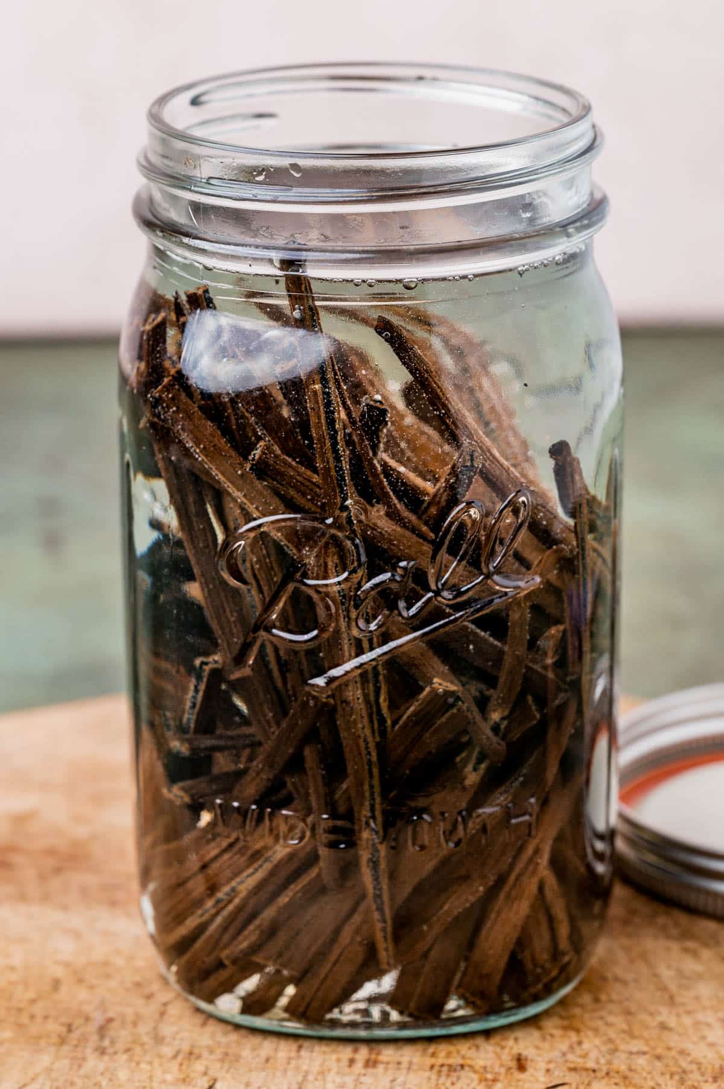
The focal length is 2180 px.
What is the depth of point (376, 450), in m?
0.367
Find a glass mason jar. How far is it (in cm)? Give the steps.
Location: (369, 548)
Edge pixels: (362, 64), (376, 1031)
Apparent size = sqrt((376 - 362)^2 + (1031 - 64)^2) = 967 px
Physical size ≈ 17.0 cm
Distance from the camera = focal length * physical size / apparent size = 2180 * 17.0 / 967 = 38.3 cm
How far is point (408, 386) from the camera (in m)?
0.368
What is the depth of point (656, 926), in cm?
44.4
